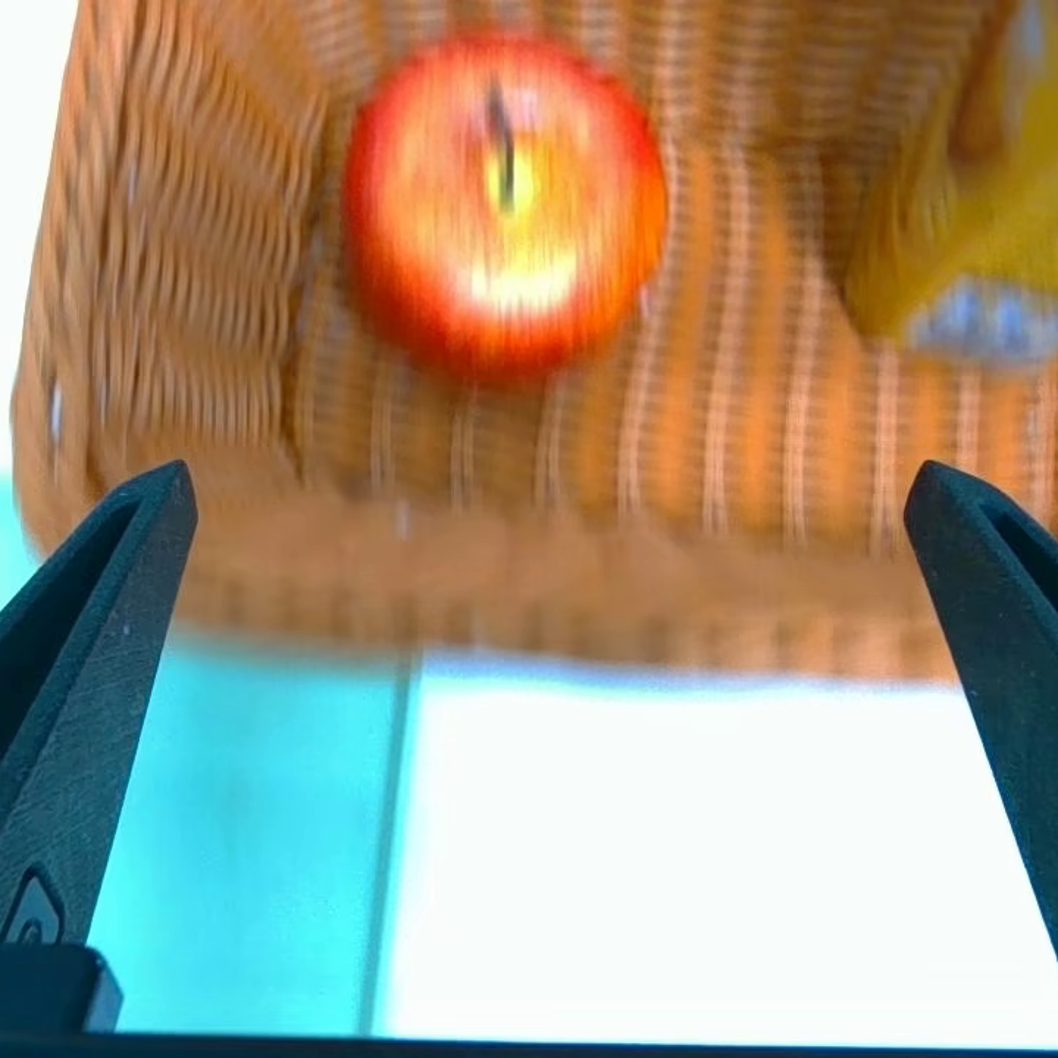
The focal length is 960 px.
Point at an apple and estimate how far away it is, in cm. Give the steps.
Position in the image: (506, 174)
Endpoints: (344, 220), (666, 194)
Size in the image = √((666 - 344)² + (220 - 194)²) = 323 px
Actual size ≈ 7.0 cm
Depth = focal length × actual size / size in the image = 960 × 7.0 / 323 = 20.8 cm
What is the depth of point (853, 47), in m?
0.257
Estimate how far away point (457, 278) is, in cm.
20.0
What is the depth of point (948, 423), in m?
0.268
